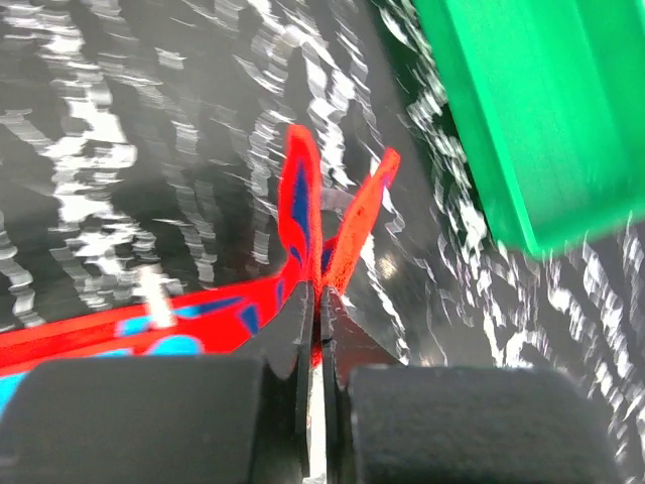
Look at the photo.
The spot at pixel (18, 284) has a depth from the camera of 300 mm.
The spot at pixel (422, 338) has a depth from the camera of 389 mm.
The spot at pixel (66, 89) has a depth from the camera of 319 mm.
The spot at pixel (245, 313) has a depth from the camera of 343 mm.
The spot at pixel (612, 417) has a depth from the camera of 31 mm.
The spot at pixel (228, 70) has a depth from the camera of 357 mm.
